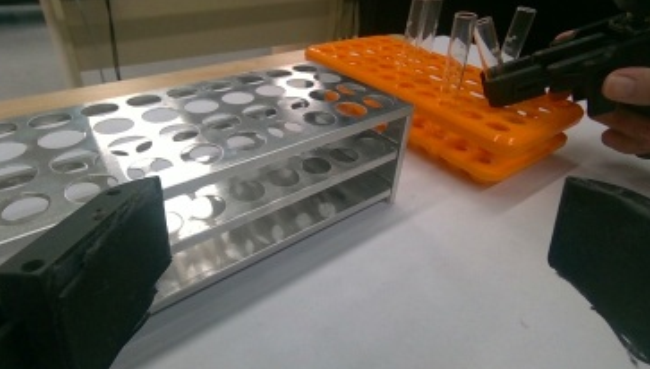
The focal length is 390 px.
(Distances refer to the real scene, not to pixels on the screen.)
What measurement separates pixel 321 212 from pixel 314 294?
5.2 centimetres

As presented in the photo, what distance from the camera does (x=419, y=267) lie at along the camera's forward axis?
23.0cm

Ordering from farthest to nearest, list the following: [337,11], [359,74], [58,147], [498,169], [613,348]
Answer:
1. [337,11]
2. [359,74]
3. [498,169]
4. [613,348]
5. [58,147]

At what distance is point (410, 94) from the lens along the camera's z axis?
1.062 feet

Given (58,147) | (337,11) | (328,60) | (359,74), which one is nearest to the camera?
(58,147)

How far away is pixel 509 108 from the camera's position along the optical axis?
1.034 ft

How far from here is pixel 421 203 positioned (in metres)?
0.283

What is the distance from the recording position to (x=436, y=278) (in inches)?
8.80

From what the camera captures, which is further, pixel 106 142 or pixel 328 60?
pixel 328 60

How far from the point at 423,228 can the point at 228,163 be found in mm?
145

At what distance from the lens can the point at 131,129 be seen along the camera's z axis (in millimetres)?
189

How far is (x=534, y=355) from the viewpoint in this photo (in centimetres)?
18.8

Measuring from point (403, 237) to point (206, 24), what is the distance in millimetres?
1556

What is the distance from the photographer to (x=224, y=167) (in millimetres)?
168

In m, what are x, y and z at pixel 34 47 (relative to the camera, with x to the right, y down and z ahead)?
(-1.954, -0.924, 2.552)

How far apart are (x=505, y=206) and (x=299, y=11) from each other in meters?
1.698

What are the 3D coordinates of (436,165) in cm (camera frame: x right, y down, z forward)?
(9.3, -1.6, 32.7)

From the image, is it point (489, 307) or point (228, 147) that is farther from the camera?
point (489, 307)

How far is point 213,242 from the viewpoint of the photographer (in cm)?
20.2

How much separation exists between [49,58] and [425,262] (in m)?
2.940

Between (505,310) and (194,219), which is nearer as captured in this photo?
(194,219)

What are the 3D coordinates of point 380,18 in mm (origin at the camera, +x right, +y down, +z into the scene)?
(218, -651, 1527)

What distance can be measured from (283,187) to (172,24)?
1.518 meters
